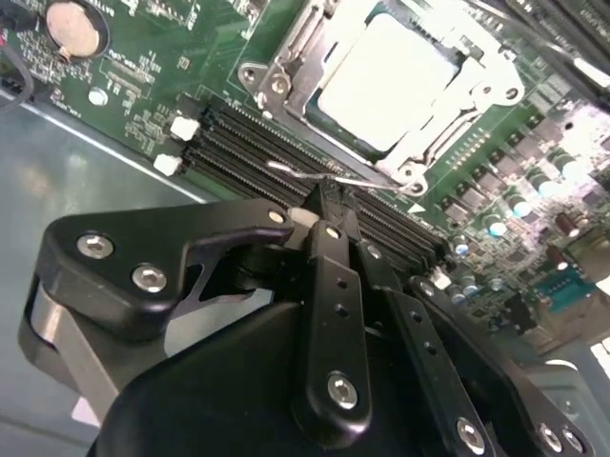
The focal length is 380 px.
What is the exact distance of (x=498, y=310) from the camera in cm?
23.3

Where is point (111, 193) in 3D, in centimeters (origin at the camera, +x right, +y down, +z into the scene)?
(-9.2, -1.6, 18.1)

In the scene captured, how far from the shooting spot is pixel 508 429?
0.268 ft

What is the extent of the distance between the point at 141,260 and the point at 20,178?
15.5cm

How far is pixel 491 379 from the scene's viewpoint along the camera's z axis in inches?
3.63

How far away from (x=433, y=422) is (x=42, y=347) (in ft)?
0.25

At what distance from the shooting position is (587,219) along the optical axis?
186 mm

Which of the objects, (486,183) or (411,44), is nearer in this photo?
(411,44)

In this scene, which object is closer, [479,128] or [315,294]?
[315,294]

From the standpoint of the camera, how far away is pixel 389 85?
149 millimetres

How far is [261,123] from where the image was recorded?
16.9 centimetres

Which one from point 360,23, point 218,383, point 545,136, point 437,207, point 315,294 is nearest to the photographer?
point 218,383

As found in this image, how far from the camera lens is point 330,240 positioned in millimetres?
114

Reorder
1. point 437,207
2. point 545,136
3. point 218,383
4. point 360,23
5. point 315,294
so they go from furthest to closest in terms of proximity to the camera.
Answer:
1. point 437,207
2. point 545,136
3. point 360,23
4. point 315,294
5. point 218,383

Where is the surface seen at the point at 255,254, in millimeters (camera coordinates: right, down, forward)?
(-13, 8, 106)

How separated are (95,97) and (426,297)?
160mm

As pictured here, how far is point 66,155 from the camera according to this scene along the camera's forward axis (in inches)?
6.82

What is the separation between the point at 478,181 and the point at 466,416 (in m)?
0.13

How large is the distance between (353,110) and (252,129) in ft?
0.15

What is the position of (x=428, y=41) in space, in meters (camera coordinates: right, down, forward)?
(0.047, -0.070, 0.142)

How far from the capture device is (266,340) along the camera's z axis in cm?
7.4

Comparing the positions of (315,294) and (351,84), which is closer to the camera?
(315,294)

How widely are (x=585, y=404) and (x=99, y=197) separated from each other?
9.83 inches
